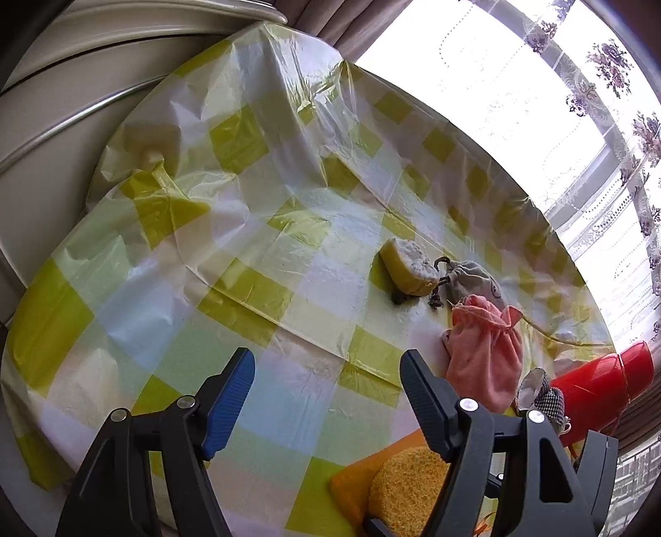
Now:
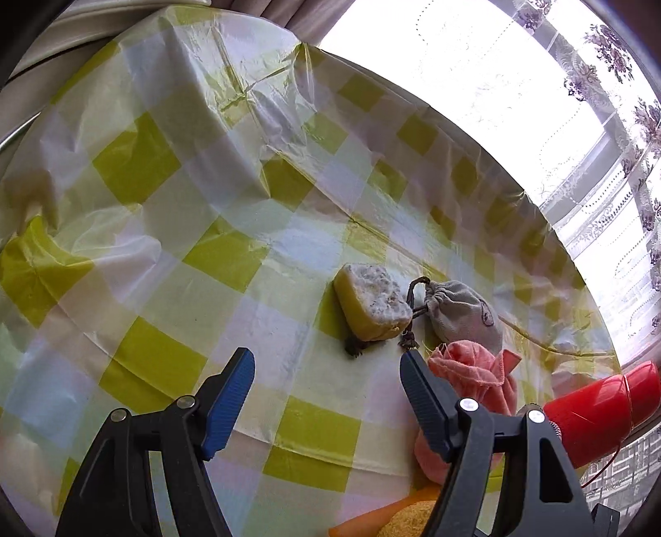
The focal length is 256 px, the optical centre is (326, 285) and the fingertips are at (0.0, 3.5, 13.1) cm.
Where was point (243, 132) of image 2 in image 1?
[311, 133]
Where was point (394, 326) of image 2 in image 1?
[428, 282]
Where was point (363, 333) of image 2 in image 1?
[405, 287]
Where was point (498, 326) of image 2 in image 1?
[505, 300]
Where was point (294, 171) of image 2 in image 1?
[345, 168]
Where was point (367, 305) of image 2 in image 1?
[409, 264]
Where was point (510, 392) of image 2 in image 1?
[517, 344]
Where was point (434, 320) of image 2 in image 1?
[454, 289]
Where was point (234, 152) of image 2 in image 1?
[306, 147]
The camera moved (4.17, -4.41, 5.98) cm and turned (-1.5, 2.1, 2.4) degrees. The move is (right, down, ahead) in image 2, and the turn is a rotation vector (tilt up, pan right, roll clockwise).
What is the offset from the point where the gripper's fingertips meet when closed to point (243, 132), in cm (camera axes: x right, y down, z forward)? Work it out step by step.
In image 1: (311, 133)
Lens distortion: too large to triangulate
Estimated depth: about 19.7 cm
Right of the camera: about -7.7 cm
Down from the camera: about -14.1 cm
From the fingertips = (right, down, depth) - fingertips = (-7.7, -14.1, 19.7) - (0.0, 3.5, 13.1) = (-7.7, -17.6, 6.6) cm
If I closed now, would that point be between the fingertips? no
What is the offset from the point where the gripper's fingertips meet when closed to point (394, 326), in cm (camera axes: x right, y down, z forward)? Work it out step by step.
In image 1: (428, 282)
Lens distortion: small
Without the rotation = (428, 282) rotated by (1.5, -2.1, -2.4) degrees = (417, 271)
Shift in y = 271 - 326 = -55 px
Pixels from centre = 271 - 285 = -14 px
Depth = (focal length * move down - pixels from centre * move ahead) / shift = (256 * (-4.41) - (-14) * 5.98) / (-55) = (-1128.96 - (-83.72)) / (-55) = -1045.24 / (-55) = 19.0 cm
Right of the camera: about 5.3 cm
Down from the camera: about 3.2 cm
From the fingertips = (right, down, depth) - fingertips = (5.3, 3.2, 19.0) - (0.0, 3.5, 13.1) = (5.3, -0.3, 5.9) cm
If I closed now, would that point be between the fingertips? no
